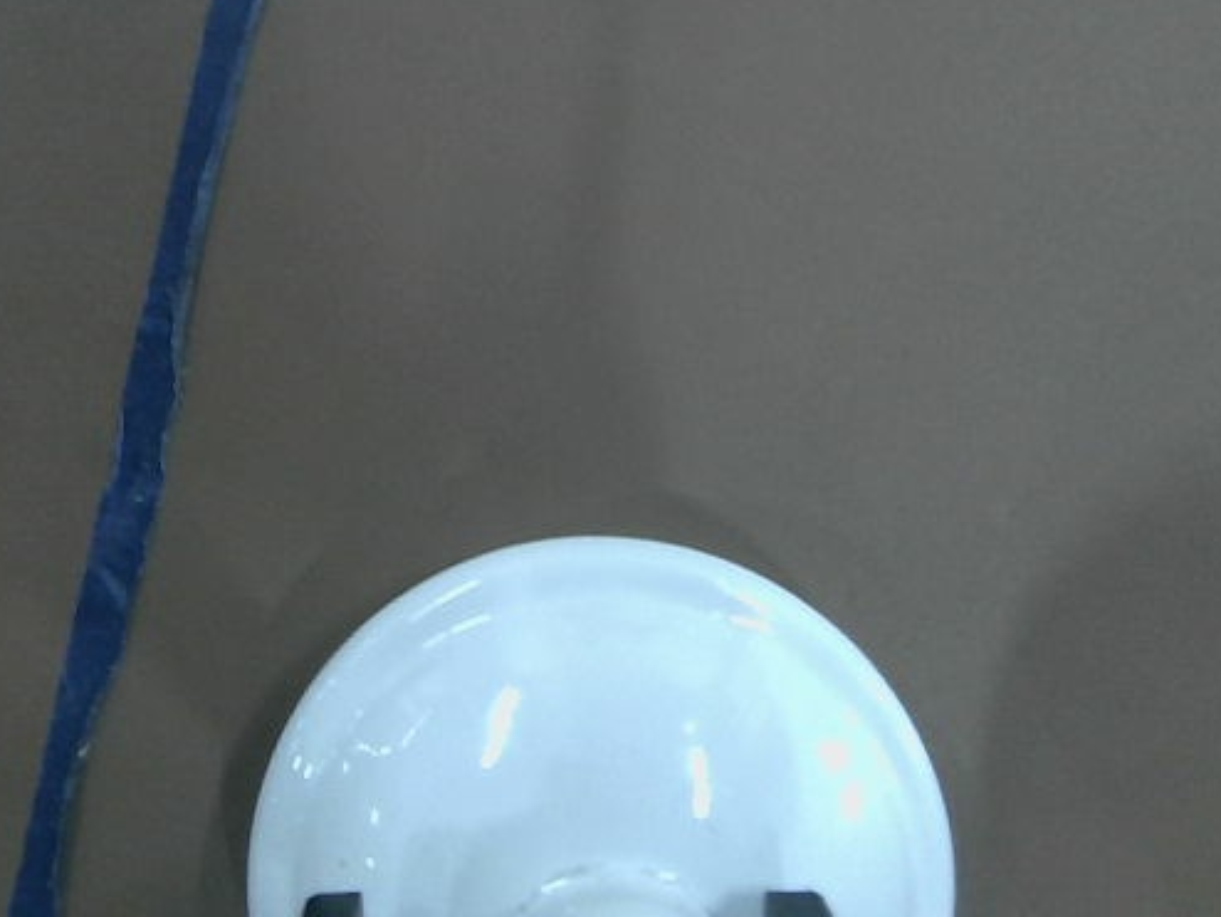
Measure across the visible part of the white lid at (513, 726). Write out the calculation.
Actual size: about 9.6 cm
Edge pixels: (285, 726), (913, 726)
Apparent size = 913 - 285 = 628 px
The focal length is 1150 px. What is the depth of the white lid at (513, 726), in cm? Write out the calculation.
Distance = focal length * actual size / apparent size = 1150 * 9.6 / 628 = 17.6 cm
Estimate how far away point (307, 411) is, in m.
0.188
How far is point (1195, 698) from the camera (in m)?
0.185
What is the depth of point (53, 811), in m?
0.190
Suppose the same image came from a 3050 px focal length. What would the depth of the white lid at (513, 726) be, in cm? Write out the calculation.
Distance = focal length * actual size / apparent size = 3050 * 9.6 / 628 = 46.6 cm
